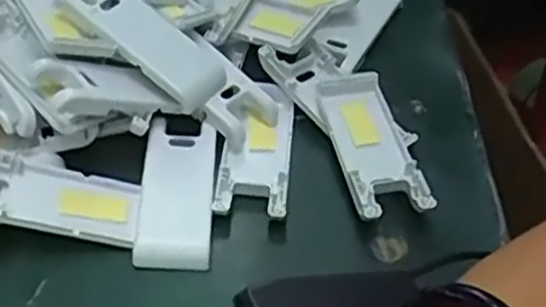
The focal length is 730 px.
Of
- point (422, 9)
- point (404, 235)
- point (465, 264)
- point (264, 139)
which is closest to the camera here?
point (465, 264)

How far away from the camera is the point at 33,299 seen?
0.356 m

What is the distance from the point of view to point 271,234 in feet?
1.290

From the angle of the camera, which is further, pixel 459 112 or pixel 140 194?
pixel 459 112

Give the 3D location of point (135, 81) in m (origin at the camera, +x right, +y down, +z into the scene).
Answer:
(-0.078, -0.041, 0.416)

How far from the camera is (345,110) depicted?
0.433m

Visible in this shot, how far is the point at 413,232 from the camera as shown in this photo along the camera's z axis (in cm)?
38.9

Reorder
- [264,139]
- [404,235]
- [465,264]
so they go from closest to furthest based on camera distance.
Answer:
[465,264]
[404,235]
[264,139]

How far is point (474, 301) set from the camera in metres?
0.296

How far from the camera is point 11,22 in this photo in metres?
0.420

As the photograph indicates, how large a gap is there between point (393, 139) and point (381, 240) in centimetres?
6.4

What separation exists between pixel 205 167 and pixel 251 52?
0.321 ft

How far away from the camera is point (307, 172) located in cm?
41.4

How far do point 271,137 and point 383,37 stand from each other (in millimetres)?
140

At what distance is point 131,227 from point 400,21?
254 millimetres

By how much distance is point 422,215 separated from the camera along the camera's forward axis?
1.275 ft

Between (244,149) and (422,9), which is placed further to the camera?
(422,9)

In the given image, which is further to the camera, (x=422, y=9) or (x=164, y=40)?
(x=422, y=9)

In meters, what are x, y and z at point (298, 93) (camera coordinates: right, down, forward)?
(0.015, -0.036, 0.446)

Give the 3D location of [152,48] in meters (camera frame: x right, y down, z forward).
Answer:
(-0.069, -0.060, 0.418)

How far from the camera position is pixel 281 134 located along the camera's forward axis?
0.439 m

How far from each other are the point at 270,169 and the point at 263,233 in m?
0.041

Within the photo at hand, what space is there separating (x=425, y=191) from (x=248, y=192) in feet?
0.309
